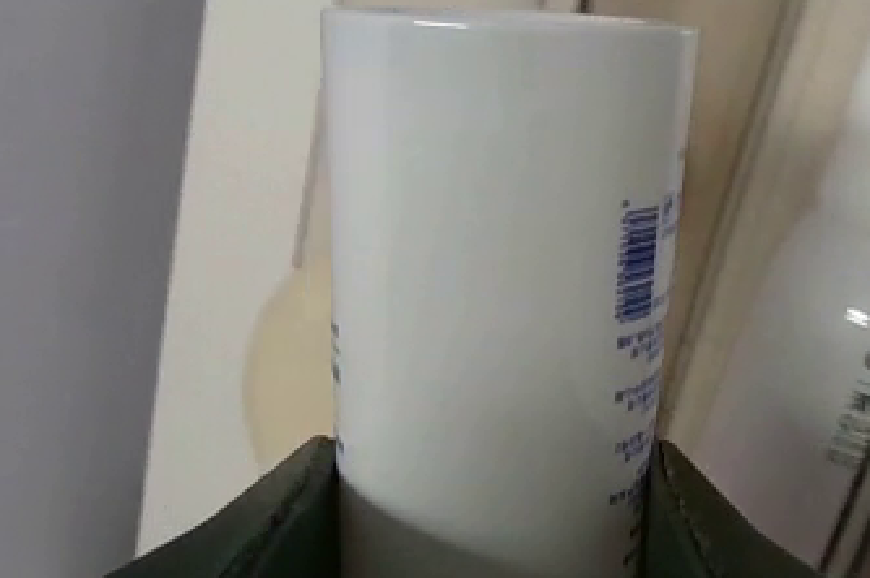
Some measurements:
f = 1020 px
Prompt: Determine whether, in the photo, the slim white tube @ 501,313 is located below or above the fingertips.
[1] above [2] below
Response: 1

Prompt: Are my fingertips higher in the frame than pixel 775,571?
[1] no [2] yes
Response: 2

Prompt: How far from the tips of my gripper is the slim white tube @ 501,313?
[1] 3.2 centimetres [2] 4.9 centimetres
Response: 2

